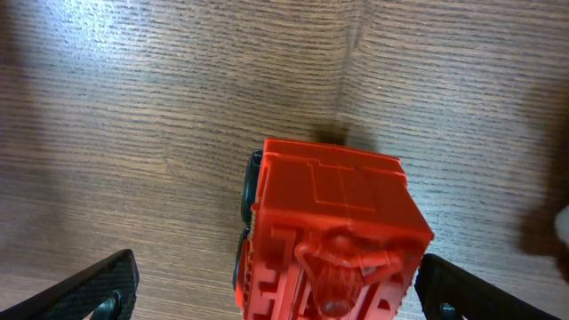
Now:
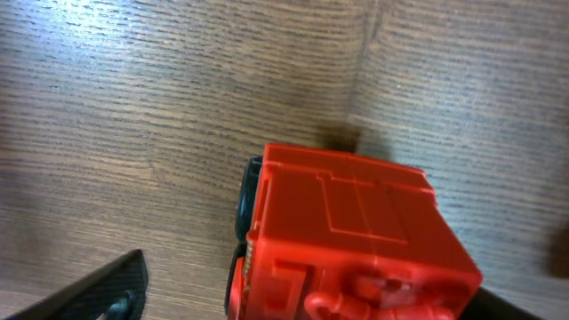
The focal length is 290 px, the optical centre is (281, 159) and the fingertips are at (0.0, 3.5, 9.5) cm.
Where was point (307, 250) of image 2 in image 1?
[298, 216]
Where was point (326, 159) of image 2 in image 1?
[316, 150]
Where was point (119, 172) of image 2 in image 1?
[138, 167]
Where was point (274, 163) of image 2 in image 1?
[272, 153]
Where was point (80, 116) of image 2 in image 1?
[104, 119]
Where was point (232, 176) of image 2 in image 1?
[237, 169]
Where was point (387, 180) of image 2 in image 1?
[365, 166]
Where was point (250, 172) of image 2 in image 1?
[252, 163]
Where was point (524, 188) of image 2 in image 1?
[495, 174]
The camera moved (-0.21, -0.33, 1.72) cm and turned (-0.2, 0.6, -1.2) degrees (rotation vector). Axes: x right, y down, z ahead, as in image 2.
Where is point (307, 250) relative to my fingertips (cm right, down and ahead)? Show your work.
Same point in image 1: (298, 216)
Lens distortion: small
Without the rotation = (298, 216) rotated by (0.2, -0.6, 1.2) degrees = (294, 215)
Shift in y = 215 − 250 = -35 px
Pixels from centre = 215 − 159 = 56 px
Depth = (focal length × move down − pixels from centre × move ahead) / shift = (290 × (-0.33) − 56 × 1.72) / (-35) = (-95.7 − 96.32) / (-35) = -192.02 / (-35) = 5.5 cm
Right of the camera = (x − centre x) × depth / focal length = (307 − 281) × 5.5 / 290 = 0.5 cm
Down from the camera = (y − centre y) × depth / focal length = (250 − 159) × 5.5 / 290 = 1.7 cm
Offset = (right, down, depth) − fingertips = (0.5, 1.7, 5.5) − (0.0, 3.5, 9.5) = (0.5, -1.8, -4.0) cm
Between the fingers? no
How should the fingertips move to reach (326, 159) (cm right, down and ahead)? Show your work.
Same point in image 1: (316, 150)
Lens distortion: small
Without the rotation = (316, 150) rotated by (0.2, -0.6, 1.2) degrees = (313, 150)
Shift in x = 313 − 326 = -13 px
Pixels from centre = 313 − 281 = 32 px
Depth = (focal length × move right − pixels from centre × move ahead) / shift = (290 × (-0.21) − 32 × 1.72) / (-13) = (-60.9 − 55.04) / (-13) = -115.94 / (-13) = 8.9 cm
Right of the camera = (x − centre x) × depth / focal length = (326 − 281) × 8.9 / 290 = 1.4 cm
Down from the camera = (y − centre y) × depth / focal length = (159 − 159) × 8.9 / 290 = 0.0 cm
Offset = (right, down, depth) − fingertips = (1.4, 0.0, 8.9) − (0.0, 3.5, 9.5) = (1.4, -3.5, -0.6) cm
Between the fingers? no
